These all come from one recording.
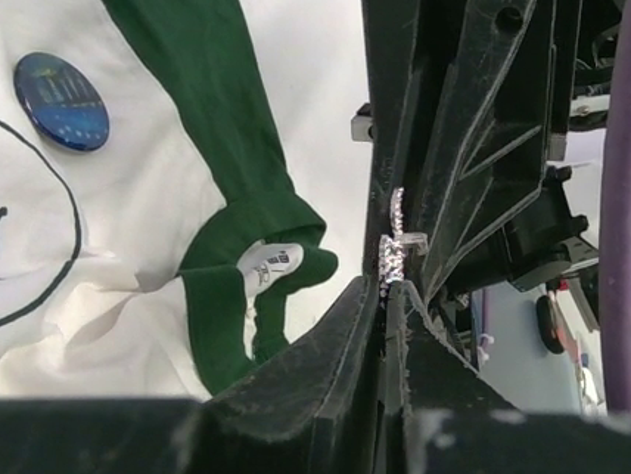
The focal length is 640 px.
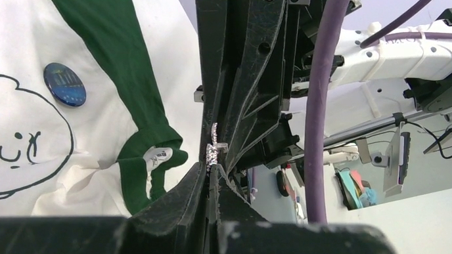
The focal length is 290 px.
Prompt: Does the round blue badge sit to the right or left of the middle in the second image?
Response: left

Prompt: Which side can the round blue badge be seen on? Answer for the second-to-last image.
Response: left

